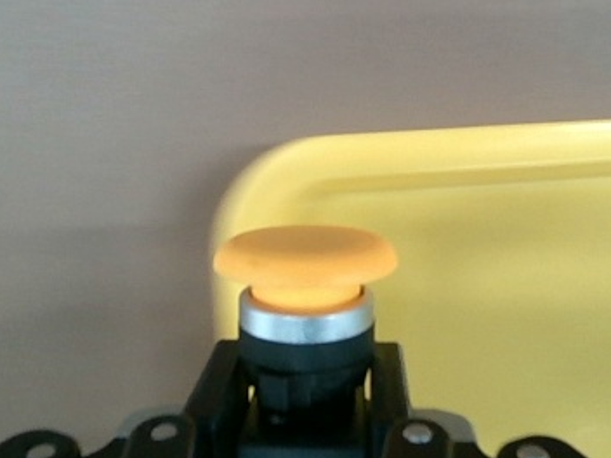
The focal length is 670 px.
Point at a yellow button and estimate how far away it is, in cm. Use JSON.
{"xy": [308, 268], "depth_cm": 14.0}
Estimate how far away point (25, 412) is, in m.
0.243
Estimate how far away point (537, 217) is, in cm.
25.9
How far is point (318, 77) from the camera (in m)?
0.247
